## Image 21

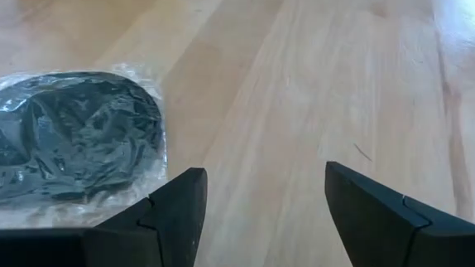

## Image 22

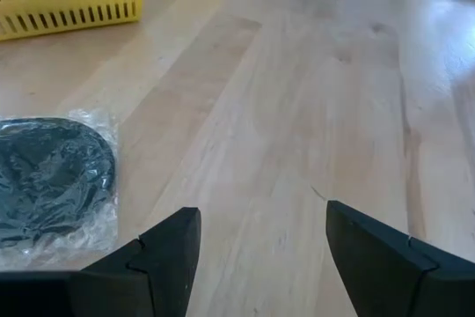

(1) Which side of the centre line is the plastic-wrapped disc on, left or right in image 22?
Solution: left
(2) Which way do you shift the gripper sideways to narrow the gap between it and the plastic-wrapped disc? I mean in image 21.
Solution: left
